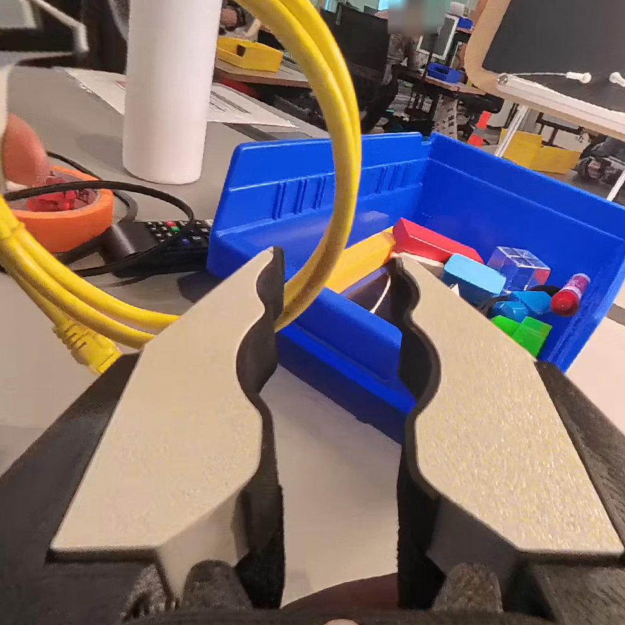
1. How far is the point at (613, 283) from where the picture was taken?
Somewhere near 9.9in.
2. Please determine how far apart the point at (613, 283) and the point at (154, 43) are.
15.3in
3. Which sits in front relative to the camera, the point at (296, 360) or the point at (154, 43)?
The point at (296, 360), it seems.
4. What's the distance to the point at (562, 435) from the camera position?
3.1in or so.
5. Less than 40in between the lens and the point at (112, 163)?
Yes.
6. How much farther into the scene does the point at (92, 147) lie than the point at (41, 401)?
Approximately 11.3in.
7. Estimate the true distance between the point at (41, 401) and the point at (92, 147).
Around 14.5in, point to point.
